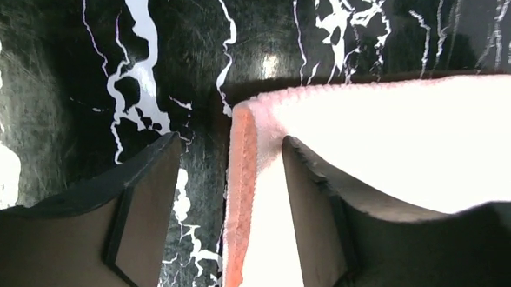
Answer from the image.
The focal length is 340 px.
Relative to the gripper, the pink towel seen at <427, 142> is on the right.
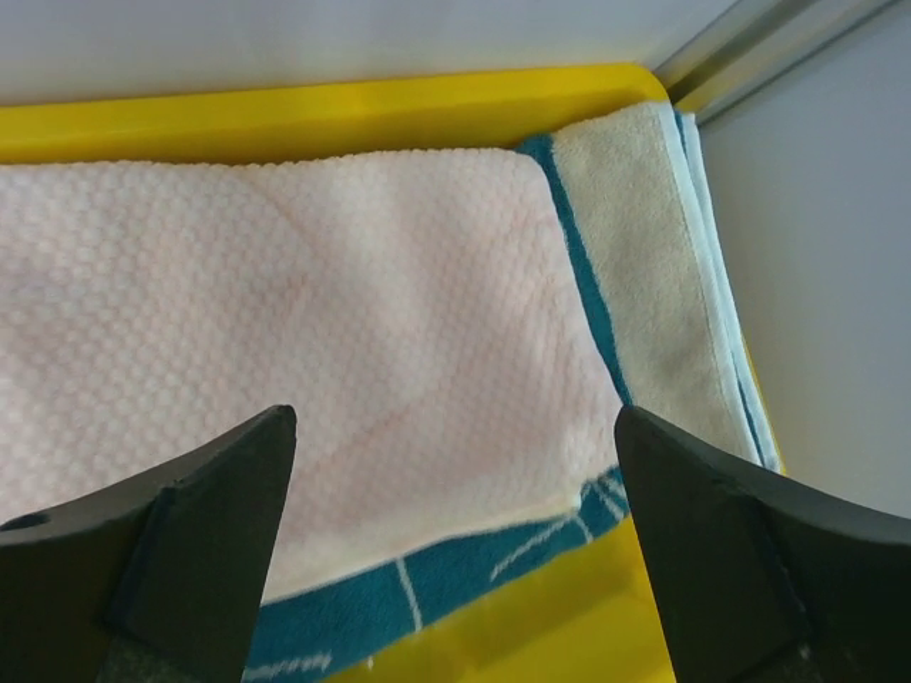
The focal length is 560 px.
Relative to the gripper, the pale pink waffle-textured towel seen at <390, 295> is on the left.
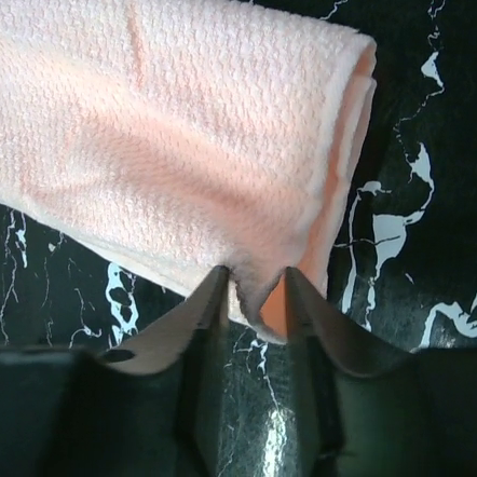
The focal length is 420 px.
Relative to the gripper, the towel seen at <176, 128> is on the left.
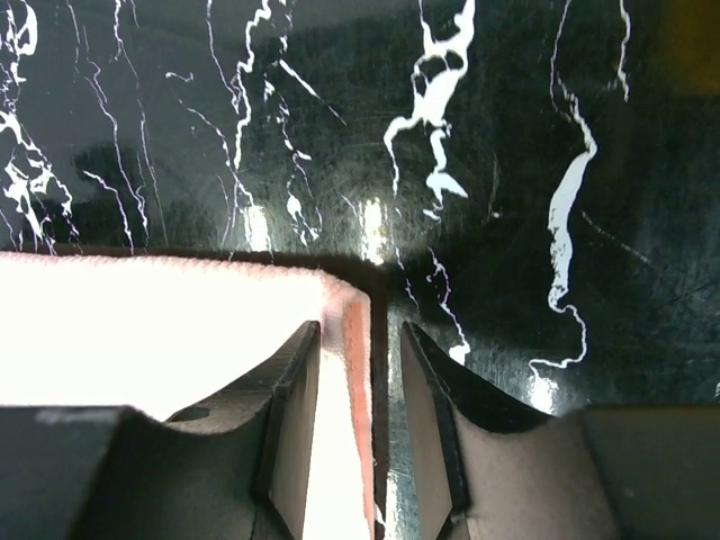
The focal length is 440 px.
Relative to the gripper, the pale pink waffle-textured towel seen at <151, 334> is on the left.
